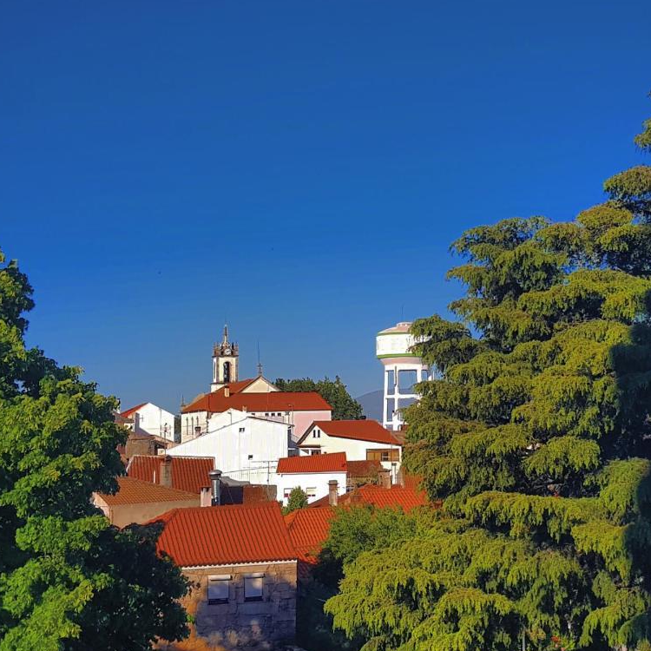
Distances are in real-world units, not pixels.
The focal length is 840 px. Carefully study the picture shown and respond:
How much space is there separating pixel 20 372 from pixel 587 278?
9726mm

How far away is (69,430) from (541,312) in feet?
29.5

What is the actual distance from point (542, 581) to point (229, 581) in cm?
930

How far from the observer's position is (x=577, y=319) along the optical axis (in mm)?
16183

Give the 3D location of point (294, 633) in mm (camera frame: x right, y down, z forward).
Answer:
(-776, 7753, 21224)

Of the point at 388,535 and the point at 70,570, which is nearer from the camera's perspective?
the point at 70,570

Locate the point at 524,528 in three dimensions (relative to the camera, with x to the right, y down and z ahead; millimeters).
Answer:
(3483, 3544, 14747)

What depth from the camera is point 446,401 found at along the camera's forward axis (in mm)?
16654

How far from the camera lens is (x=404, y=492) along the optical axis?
2912cm

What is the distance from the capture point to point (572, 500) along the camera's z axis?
47.3 feet

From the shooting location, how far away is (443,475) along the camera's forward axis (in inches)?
626

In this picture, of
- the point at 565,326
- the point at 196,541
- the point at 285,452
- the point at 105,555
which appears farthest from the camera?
the point at 285,452

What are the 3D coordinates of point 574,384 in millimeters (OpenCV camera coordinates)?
(4090, 979, 13886)

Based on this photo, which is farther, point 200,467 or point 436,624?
point 200,467

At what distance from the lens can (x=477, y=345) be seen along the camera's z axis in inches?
682

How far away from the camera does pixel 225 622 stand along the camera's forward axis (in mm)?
20770

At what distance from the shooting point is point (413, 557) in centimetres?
1547

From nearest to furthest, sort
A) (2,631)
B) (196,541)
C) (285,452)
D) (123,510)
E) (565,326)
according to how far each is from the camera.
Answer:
1. (2,631)
2. (565,326)
3. (196,541)
4. (123,510)
5. (285,452)

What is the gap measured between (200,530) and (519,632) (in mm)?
9936

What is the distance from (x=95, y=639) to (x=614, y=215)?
11161 millimetres

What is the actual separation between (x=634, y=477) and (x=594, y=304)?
3621mm

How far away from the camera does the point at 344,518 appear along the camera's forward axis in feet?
77.6
